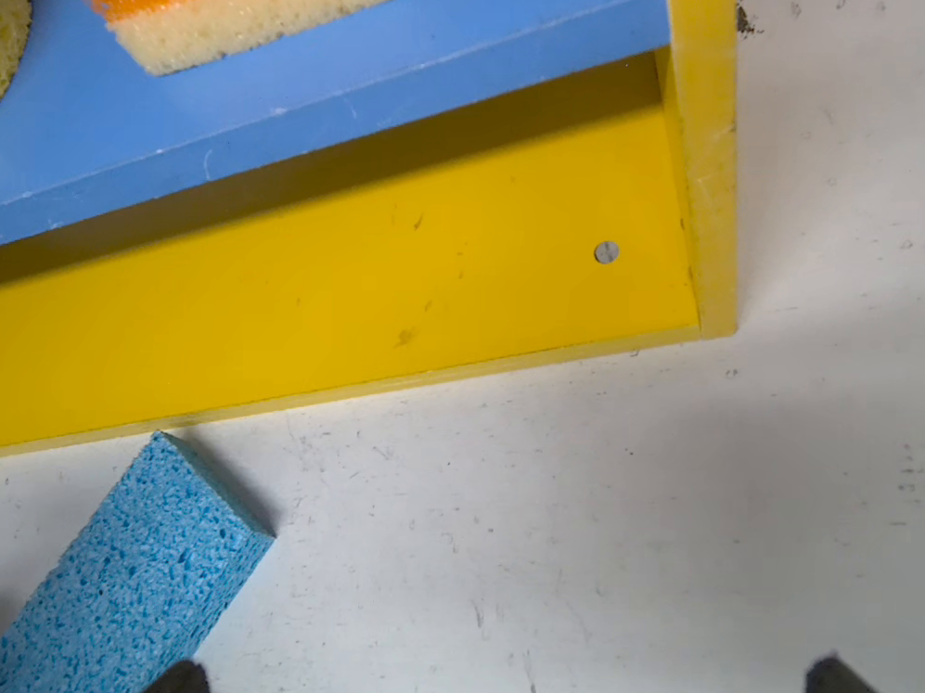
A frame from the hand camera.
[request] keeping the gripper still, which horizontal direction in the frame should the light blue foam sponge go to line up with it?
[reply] right
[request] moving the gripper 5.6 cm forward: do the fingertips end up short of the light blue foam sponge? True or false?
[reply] true
